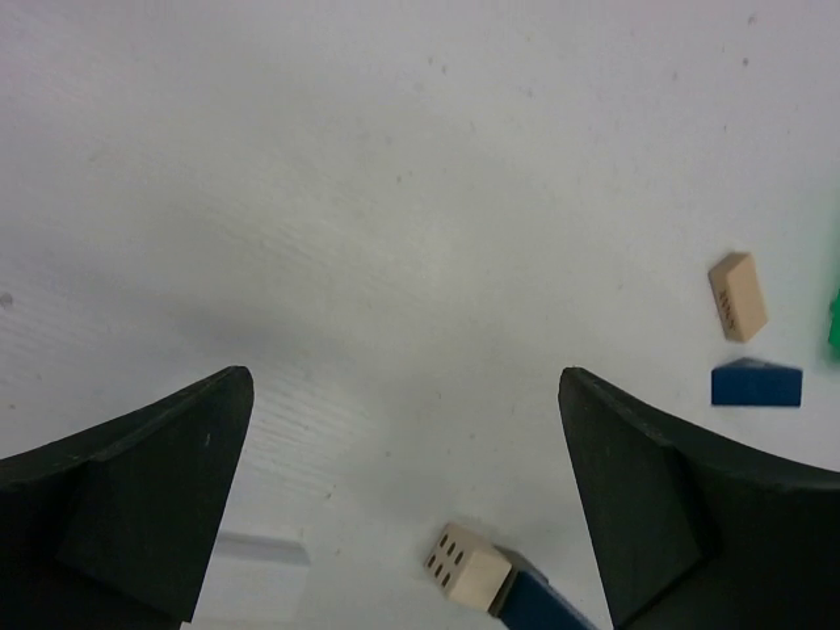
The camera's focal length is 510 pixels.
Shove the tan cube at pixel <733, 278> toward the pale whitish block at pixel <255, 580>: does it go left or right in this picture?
left

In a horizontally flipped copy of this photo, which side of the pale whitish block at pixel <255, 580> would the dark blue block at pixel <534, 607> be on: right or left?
left

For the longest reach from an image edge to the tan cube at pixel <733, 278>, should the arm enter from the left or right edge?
left

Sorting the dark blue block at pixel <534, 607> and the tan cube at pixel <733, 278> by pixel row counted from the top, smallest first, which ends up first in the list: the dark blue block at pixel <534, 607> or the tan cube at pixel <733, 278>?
the tan cube

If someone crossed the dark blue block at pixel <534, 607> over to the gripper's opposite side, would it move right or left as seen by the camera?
left

